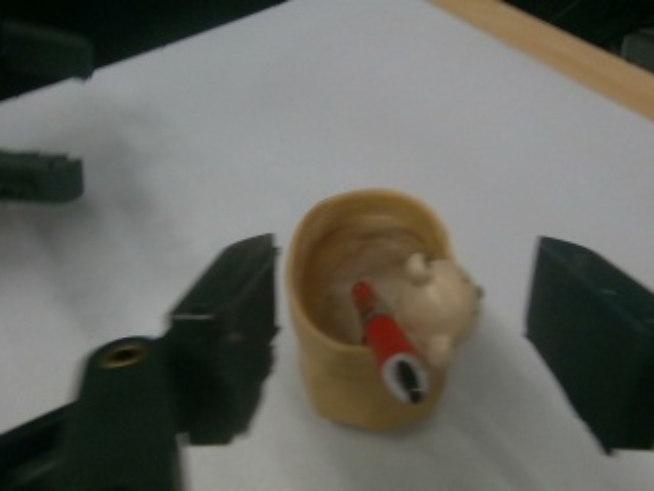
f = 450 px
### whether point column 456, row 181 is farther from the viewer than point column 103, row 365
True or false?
True

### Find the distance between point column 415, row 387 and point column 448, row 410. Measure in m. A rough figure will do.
Roughly 0.10m

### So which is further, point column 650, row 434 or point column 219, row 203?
Point column 219, row 203

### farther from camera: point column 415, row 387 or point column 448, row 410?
Point column 448, row 410

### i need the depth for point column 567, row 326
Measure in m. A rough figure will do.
Roughly 0.08m

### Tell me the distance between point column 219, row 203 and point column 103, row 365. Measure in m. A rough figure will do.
Roughly 0.24m

